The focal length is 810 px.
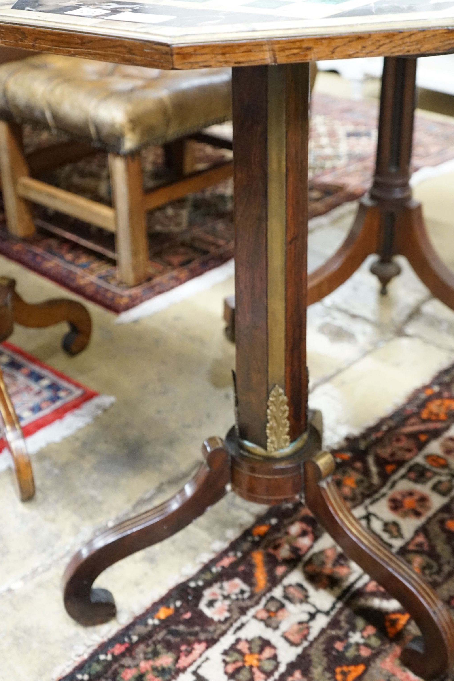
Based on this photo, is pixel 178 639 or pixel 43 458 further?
pixel 43 458

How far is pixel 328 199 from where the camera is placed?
2553mm

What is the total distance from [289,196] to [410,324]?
40.5 inches

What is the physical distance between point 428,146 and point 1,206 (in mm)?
1557

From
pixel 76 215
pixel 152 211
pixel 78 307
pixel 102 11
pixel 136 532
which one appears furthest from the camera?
pixel 152 211

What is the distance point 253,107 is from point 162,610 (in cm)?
72

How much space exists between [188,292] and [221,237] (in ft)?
1.11

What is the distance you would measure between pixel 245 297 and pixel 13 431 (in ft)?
1.96

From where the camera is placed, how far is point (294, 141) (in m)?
0.92

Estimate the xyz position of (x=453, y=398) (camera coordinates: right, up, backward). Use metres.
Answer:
(0.46, -0.12, -1.63)

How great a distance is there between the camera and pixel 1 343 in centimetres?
178

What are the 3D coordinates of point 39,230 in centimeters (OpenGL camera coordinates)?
(-55, 32, -238)

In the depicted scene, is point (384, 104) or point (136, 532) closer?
point (136, 532)

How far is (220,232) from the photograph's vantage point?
2.36m

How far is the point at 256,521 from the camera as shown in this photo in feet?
4.39

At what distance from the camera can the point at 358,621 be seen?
1153 mm

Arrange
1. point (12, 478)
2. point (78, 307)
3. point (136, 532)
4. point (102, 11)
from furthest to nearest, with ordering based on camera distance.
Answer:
point (78, 307) > point (12, 478) > point (136, 532) > point (102, 11)

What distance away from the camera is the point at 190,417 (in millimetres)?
1588

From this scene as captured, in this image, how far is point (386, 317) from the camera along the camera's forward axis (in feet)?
6.33

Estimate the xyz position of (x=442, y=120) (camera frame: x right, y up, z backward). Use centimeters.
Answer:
(89, 91, -330)

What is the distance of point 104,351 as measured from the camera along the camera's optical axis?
1.81 m

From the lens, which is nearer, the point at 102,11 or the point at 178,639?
the point at 102,11

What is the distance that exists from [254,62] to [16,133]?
171cm
